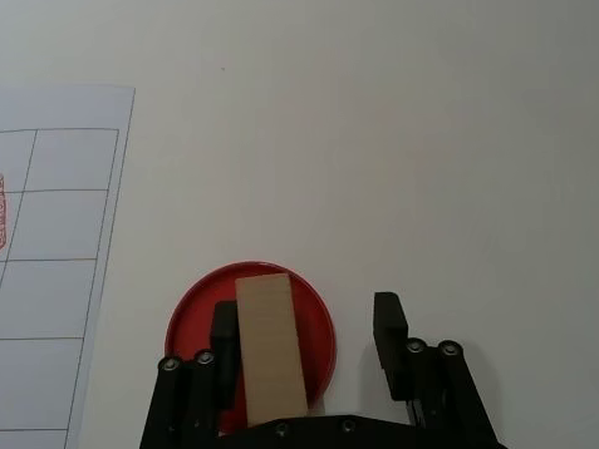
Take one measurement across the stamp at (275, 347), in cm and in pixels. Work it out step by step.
Real size ≈ 1.9 cm
Edges: (241, 352), (297, 344)
Size in pixels = √((297 - 241)² + (352 - 344)²) = 57 px
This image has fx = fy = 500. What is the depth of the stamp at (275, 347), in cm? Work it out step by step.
Distance from the camera = focal length × real size / size in pixels = 500 × 1.9 / 57 = 16.7 cm
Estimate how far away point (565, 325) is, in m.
0.208
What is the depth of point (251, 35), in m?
0.271
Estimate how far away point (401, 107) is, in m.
0.253
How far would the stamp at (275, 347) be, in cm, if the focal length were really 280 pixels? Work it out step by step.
Distance from the camera = focal length × real size / size in pixels = 280 × 1.9 / 57 = 9.3 cm
